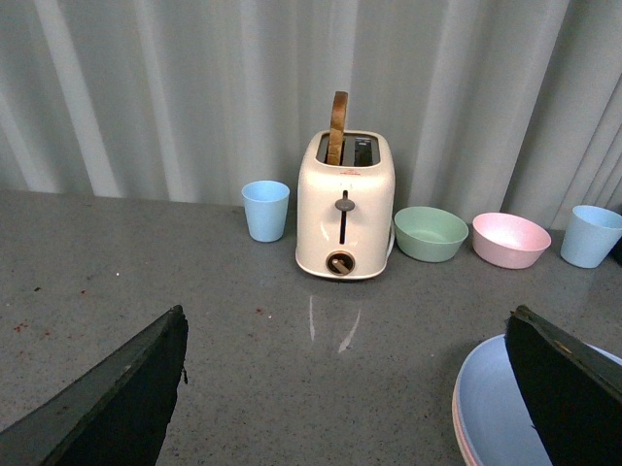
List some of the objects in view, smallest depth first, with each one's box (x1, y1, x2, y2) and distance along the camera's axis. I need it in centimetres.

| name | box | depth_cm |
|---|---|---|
| cream toaster | [295, 131, 395, 280] | 50.6 |
| brown bread slice | [327, 91, 348, 165] | 53.7 |
| blue cup | [561, 206, 622, 268] | 59.8 |
| blue cup | [242, 181, 290, 242] | 60.1 |
| pink bowl | [472, 213, 551, 269] | 67.4 |
| green bowl | [395, 207, 468, 262] | 69.2 |

